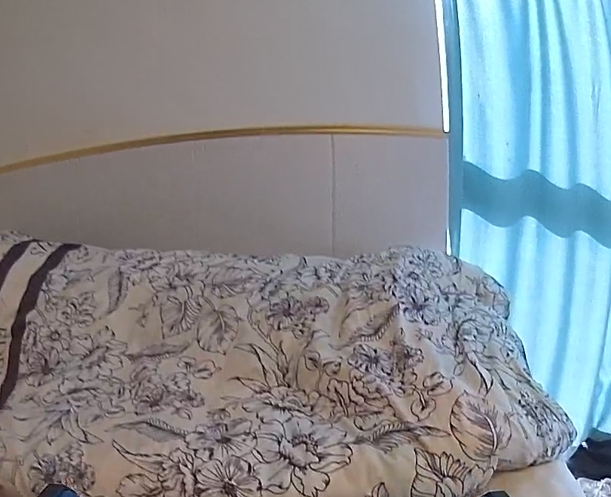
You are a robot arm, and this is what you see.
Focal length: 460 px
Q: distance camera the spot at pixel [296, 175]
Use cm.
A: 132.1 cm
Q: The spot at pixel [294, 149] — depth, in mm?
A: 1313 mm
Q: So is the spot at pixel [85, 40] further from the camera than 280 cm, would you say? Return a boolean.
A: False
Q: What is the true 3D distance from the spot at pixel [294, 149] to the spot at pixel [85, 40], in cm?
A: 79.9 cm
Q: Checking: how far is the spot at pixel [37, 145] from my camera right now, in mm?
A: 1350 mm
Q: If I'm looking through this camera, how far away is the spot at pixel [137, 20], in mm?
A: 1300 mm
